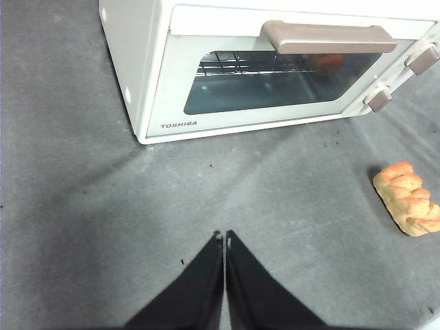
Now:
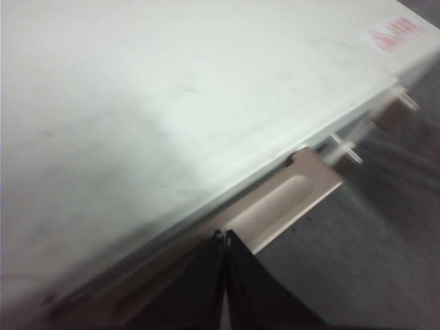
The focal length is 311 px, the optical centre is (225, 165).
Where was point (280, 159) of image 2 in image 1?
[370, 25]
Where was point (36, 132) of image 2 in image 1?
out of view
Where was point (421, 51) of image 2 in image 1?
out of view
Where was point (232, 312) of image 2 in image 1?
on the gripper
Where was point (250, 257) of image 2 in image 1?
on the gripper
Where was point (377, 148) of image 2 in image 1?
[395, 123]
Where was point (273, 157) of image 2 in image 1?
[369, 19]
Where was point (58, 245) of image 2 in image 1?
out of view
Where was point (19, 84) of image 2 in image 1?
out of view
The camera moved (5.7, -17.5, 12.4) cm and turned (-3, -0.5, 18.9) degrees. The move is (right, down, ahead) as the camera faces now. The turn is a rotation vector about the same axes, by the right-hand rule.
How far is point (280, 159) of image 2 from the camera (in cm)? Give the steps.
Match in image 1: (370, 25)
Lens distortion: small
Without the rotation = (370, 25) rotated by (3, 0.5, -18.9) degrees = (320, -37)
Shift in y = -37 - 159 = -196 px
Pixels from centre = -37 - 165 = -202 px
Depth = (focal length × move down - pixels from centre × move ahead) / shift = (311 × (-17.5) - (-202) × 12.4) / (-196) = (-5442.5 - (-2504.8)) / (-196) = -2937.7 / (-196) = 15.0 cm
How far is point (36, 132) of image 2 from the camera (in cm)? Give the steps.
Match in image 1: out of view, so can't triangulate
Depth by eye ≈ 12.5 cm
